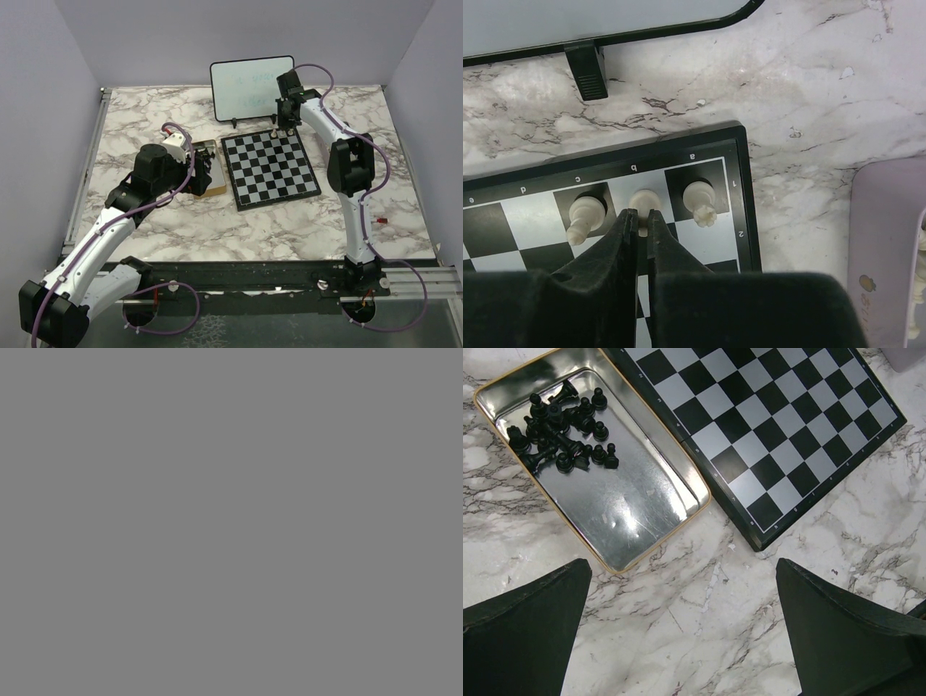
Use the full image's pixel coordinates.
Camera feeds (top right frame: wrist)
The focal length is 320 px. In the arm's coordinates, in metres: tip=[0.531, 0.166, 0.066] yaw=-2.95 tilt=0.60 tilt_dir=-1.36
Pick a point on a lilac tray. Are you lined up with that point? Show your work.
Lilac tray: at (879, 239)
Going straight down, the gripper lands at: (646, 199)
Error right in the picture ≈ 0.127 m
Error up in the picture ≈ -0.023 m
Picture right, in the arm's axes = (cos(yaw), sin(yaw)) = (cos(-2.95), sin(-2.95)) = (-0.982, -0.190)
Picture up, in the arm's axes = (-sin(yaw), cos(yaw)) = (0.190, -0.982)
Move = error right × picture right + error up × picture up = 0.127 × (-0.982, -0.190) + (-0.023) × (0.190, -0.982) = (-0.129, -0.002) m
New position = tip + move = (0.531, 0.166) + (-0.129, -0.002) = (0.402, 0.164) m
Length of the move = √((-0.129)² + (-0.002)²) = 0.129 m
Lined up (within 0.02 m)? 0.129 ≥ 0.02, so no
